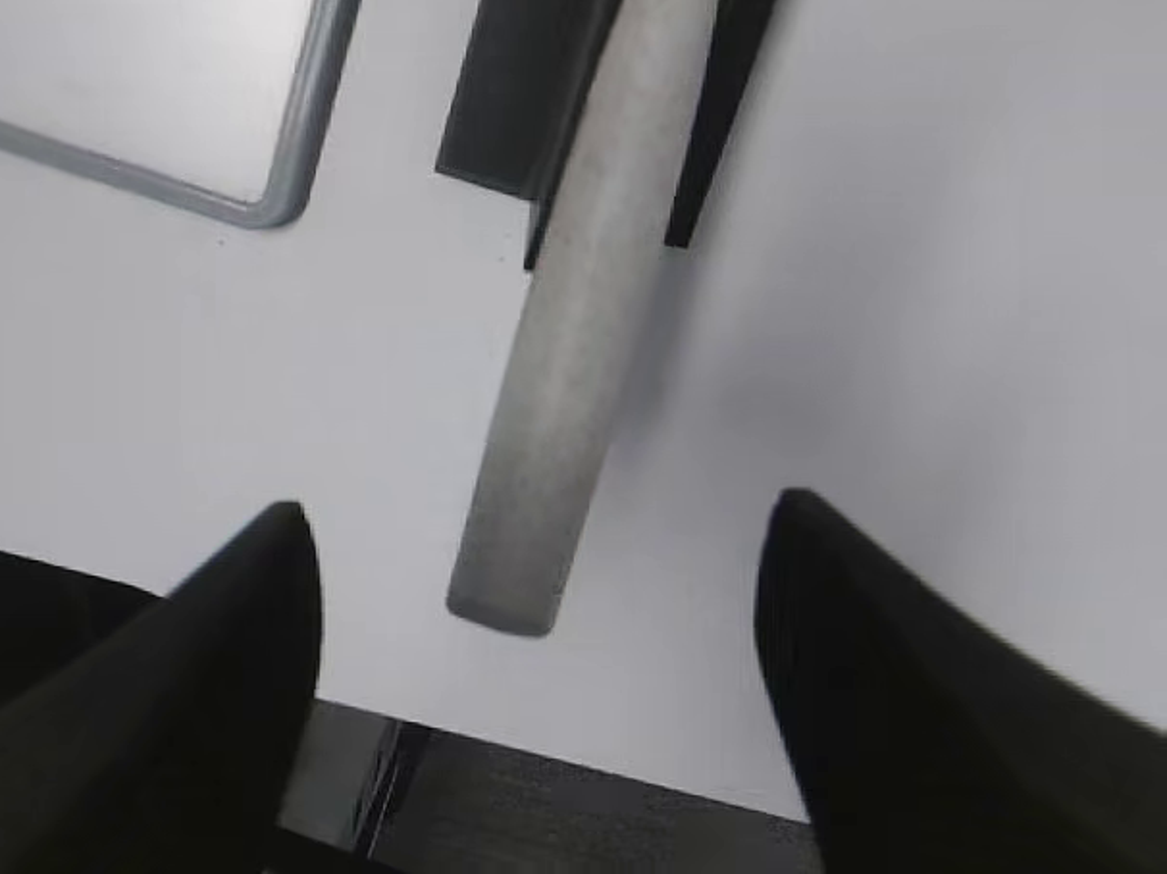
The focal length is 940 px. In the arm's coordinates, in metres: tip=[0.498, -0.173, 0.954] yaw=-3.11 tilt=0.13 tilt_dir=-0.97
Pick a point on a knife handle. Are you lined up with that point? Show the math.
Knife handle: at (580, 318)
Where the gripper would land: (553, 491)
Error right in the image ~ 0.004 m
Error up in the image ~ 0.027 m
Image right, in the arm's axes = (cos(yaw), sin(yaw)) = (cos(-3.11), sin(-3.11)) = (-1.000, -0.032)
Image up, in the arm's axes = (-sin(yaw), cos(yaw)) = (0.032, -1.000)
Move = error right * image right + error up * image up = 0.004 * (-1.000, -0.032) + 0.027 * (0.032, -1.000) = (-0.003, -0.027) m
Goal = tip + move = (0.498, -0.173) + (-0.003, -0.027) = (0.495, -0.200) m
Length of the move = sqrt((-0.003)**2 + (-0.027)**2) = 0.027 m
Lined up (within 0.02 m)? 0.027 >= 0.02, so no
